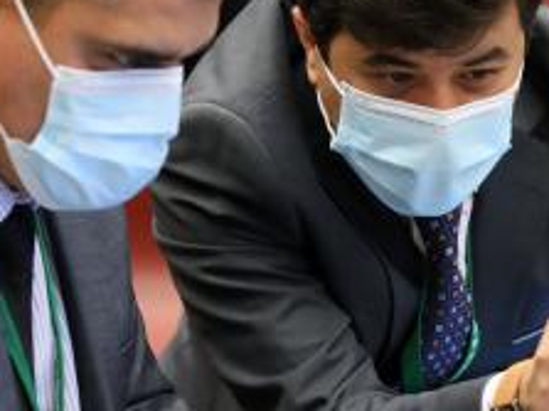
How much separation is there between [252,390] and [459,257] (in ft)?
0.88

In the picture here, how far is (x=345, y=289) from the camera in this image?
207 inches

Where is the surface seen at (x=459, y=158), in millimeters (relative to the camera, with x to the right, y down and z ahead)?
(179, -45, 5019)

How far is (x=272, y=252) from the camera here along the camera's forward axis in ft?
17.3

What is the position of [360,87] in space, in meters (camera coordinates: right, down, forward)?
(0.08, -0.11, 4.97)

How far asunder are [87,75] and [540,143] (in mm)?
1353

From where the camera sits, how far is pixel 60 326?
14.8 ft

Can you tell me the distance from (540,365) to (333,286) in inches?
35.2

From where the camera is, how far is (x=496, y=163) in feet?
17.3

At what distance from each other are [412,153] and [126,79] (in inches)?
33.9

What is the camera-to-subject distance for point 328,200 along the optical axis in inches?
206

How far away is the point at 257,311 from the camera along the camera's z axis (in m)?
5.23

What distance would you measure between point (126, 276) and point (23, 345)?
387mm

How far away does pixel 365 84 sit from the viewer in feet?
16.3

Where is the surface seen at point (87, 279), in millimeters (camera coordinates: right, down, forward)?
(-166, 66, 4606)

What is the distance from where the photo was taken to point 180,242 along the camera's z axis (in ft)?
17.5

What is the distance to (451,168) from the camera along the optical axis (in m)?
5.04

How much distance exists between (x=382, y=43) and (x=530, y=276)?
0.66 meters

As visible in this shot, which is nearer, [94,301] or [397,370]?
[94,301]
